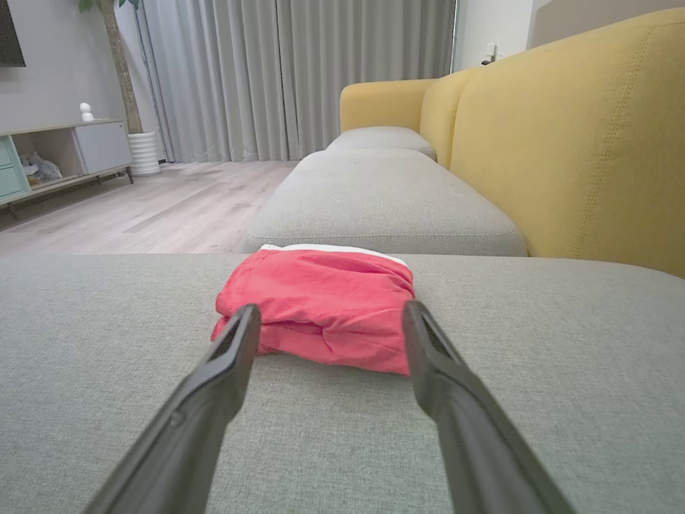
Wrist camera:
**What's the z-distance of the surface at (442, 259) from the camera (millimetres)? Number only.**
456

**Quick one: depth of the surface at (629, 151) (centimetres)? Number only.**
52.1

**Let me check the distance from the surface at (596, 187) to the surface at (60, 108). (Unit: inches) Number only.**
131.2

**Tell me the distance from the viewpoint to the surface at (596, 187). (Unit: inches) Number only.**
22.0

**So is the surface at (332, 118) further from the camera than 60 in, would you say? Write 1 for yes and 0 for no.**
1

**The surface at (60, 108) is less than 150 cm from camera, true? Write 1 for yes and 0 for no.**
0

